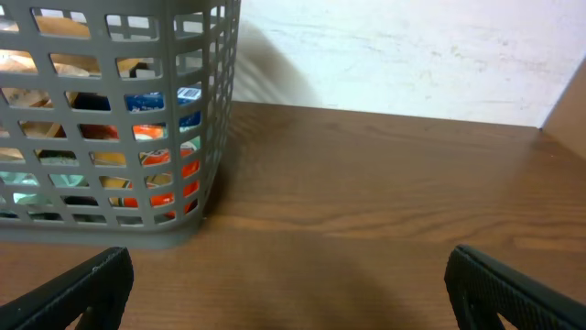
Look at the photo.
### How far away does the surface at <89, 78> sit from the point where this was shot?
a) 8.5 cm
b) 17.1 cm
b) 17.1 cm

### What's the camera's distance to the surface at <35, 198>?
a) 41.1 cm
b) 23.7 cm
b) 23.7 cm

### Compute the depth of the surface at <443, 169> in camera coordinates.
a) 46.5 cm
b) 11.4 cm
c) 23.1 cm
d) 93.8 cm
a) 46.5 cm

